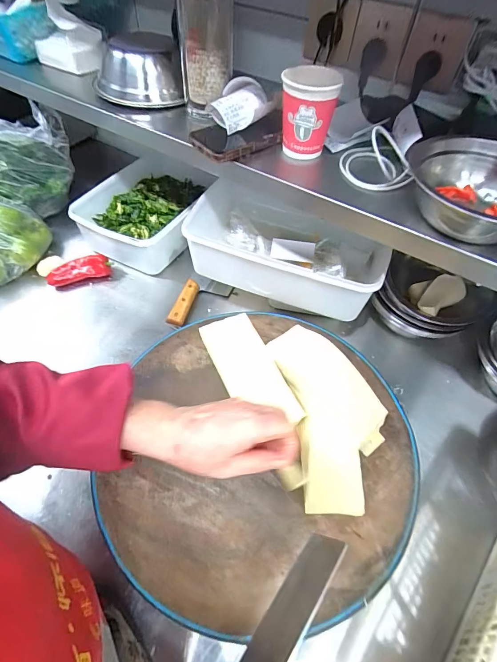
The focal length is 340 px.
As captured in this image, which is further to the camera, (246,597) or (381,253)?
(381,253)

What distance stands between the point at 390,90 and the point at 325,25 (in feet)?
0.490

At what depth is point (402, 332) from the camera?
62.6 centimetres

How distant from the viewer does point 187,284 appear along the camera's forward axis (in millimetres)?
673

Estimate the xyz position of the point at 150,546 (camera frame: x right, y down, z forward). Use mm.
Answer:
(-108, 238, 378)

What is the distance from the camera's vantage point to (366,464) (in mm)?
439

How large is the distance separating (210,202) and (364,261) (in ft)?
0.993

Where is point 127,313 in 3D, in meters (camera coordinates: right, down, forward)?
(-0.233, -0.033, 0.660)

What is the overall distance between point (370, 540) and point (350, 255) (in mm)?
443

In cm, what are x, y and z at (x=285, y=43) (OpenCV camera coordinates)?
(8.1, -63.8, 75.8)

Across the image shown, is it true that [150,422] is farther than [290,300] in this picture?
No

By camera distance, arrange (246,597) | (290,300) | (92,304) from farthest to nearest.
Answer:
(92,304)
(290,300)
(246,597)

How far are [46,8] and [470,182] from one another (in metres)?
0.813

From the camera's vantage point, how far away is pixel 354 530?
39.3 centimetres

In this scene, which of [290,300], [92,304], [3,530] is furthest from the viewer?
[92,304]

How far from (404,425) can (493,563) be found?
0.184m

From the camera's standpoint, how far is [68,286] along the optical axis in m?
0.705

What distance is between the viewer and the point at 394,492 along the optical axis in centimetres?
41.8

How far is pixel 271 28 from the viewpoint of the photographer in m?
0.690

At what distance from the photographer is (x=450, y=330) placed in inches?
21.81

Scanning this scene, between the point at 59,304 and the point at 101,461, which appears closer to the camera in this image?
the point at 101,461

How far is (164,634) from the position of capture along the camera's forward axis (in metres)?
0.386

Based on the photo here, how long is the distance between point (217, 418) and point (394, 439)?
11.15 inches
